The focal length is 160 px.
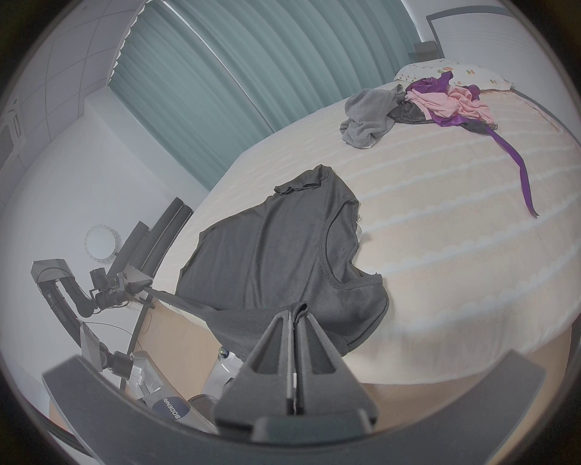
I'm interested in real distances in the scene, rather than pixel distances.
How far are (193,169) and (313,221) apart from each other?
269.5cm

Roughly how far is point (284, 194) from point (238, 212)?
19.0 centimetres

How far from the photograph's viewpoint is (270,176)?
58.0 cm

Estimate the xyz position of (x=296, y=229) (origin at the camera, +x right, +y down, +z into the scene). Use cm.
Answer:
(1.3, -0.7, 32.0)

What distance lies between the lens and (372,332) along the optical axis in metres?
0.145

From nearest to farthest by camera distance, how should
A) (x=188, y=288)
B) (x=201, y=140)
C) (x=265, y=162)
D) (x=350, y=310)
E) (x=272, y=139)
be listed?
1. (x=350, y=310)
2. (x=188, y=288)
3. (x=265, y=162)
4. (x=272, y=139)
5. (x=201, y=140)

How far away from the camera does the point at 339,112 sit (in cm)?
72.1

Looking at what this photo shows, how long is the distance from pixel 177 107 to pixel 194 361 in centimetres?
261.6

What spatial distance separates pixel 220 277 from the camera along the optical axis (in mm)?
367

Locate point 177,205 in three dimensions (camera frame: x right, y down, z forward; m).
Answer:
(-1.703, -0.406, 2.042)

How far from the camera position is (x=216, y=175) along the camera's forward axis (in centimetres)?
223.7

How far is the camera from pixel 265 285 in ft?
0.898

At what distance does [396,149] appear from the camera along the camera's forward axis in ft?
0.999

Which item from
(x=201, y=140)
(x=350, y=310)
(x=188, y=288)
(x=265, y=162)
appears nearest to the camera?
(x=350, y=310)

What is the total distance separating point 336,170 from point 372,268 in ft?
0.899

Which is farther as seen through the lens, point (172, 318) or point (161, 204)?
point (161, 204)

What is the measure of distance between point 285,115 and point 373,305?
1.759 meters

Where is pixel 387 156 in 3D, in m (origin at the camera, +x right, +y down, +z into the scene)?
(0.226, -0.176, 0.306)

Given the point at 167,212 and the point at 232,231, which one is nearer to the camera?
the point at 232,231

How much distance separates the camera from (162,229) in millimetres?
1832

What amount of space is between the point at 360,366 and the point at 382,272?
119 millimetres

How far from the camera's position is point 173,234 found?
192.8cm

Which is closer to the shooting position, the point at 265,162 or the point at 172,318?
the point at 265,162
